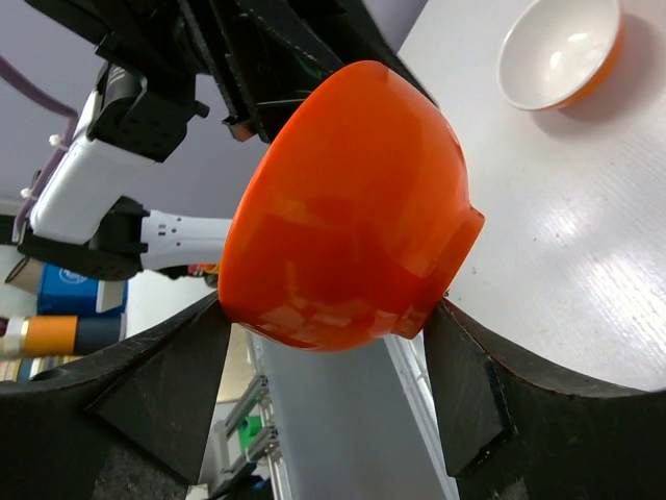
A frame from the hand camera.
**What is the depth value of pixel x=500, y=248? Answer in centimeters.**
It's about 46.1 centimeters away.

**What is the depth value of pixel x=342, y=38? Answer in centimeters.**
It's about 18.8 centimeters away.

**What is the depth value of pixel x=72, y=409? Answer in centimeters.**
It's about 6.1 centimeters away.

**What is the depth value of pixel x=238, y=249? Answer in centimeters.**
It's about 11.3 centimeters away.

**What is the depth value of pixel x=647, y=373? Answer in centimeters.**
It's about 32.7 centimeters away.

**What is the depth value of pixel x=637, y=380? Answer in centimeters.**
It's about 33.2 centimeters away.

